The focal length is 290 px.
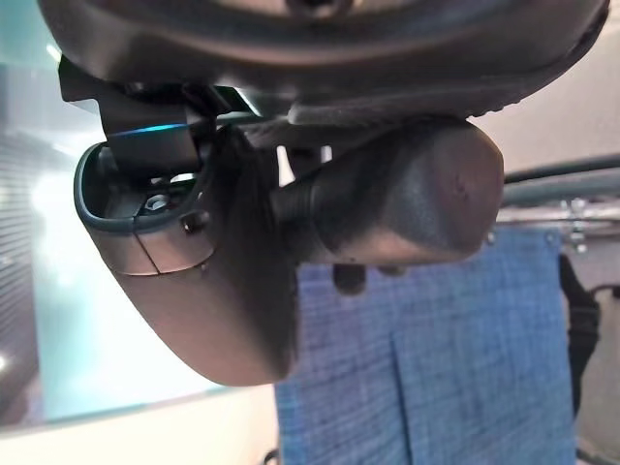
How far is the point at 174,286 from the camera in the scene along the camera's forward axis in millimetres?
67

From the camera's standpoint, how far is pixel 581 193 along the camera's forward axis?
0.270m

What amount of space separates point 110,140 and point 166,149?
0.035 feet

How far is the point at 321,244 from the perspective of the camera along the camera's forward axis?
0.085 metres

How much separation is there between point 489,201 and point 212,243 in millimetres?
65

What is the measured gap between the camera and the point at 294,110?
0.061m

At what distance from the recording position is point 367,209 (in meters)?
0.069

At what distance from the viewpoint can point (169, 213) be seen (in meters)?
0.060

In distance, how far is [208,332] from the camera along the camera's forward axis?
78mm

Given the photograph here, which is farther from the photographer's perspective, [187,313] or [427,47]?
[187,313]

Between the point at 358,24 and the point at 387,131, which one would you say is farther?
the point at 387,131

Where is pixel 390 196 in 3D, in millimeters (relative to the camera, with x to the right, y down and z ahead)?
(18, -10, 64)

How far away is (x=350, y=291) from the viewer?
5.60 inches

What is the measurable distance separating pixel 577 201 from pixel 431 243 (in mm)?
332

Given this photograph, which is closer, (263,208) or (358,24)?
(358,24)

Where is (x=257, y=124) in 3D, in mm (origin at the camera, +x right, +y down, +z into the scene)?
(-15, -33, 81)

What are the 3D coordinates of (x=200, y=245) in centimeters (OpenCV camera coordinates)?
(-2.4, 0.1, 6.3)

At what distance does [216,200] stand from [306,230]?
0.031 metres

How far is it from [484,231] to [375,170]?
3.0 cm

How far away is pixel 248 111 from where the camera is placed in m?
0.076

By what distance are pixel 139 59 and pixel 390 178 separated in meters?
0.051
